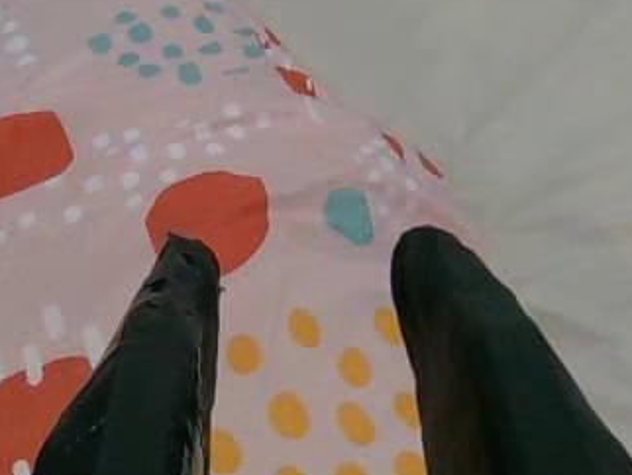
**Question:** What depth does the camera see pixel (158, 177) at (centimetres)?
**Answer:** ~35cm

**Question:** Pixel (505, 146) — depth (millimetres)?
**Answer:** ~566mm

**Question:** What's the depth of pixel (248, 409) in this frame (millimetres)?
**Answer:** ~286mm

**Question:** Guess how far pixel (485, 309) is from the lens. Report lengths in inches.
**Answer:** ~3in

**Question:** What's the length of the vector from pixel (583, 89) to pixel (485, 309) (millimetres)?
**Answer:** ~547mm

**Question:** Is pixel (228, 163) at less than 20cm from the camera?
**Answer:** no

